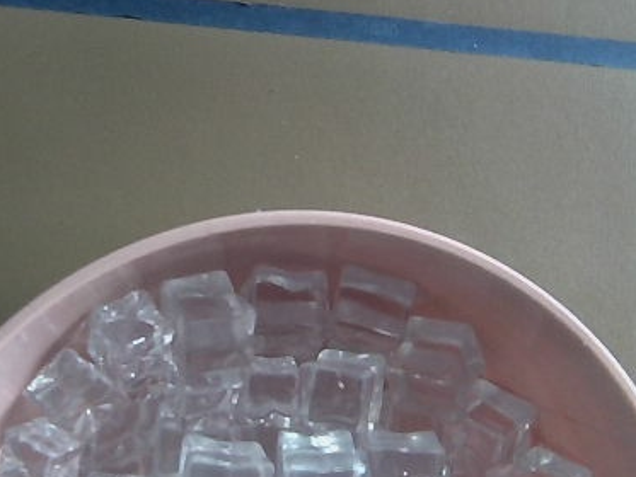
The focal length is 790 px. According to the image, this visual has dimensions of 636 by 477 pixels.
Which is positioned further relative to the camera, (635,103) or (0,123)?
(635,103)

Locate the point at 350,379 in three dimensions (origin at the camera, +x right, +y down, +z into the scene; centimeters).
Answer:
(1.0, 4.2, 23.6)

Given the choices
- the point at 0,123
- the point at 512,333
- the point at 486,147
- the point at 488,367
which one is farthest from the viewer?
the point at 486,147

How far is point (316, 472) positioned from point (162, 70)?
14.7cm

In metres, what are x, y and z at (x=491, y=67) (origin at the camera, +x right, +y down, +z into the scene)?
(0.064, -0.063, 0.294)

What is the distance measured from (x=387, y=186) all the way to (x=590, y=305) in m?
0.09

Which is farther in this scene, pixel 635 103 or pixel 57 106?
pixel 635 103

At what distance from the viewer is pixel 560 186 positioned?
29.9cm

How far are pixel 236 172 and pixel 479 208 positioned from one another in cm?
9.1

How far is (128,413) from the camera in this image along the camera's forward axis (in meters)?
0.23

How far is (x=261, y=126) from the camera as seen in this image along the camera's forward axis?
0.28 meters

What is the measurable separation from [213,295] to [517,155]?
0.13 m

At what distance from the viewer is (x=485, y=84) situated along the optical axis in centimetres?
29.4

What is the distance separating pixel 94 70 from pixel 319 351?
0.13 meters

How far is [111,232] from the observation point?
0.910ft

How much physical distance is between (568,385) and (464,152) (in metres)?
0.10

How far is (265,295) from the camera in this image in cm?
23.7

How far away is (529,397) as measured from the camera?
0.24 m

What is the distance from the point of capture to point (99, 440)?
228mm

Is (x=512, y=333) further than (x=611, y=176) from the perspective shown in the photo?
No

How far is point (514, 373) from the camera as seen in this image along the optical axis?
24.1 cm

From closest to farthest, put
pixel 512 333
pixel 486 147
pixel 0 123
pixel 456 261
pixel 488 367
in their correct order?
1. pixel 456 261
2. pixel 512 333
3. pixel 488 367
4. pixel 0 123
5. pixel 486 147

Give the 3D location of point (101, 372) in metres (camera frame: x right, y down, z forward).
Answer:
(-0.062, 0.039, 0.224)
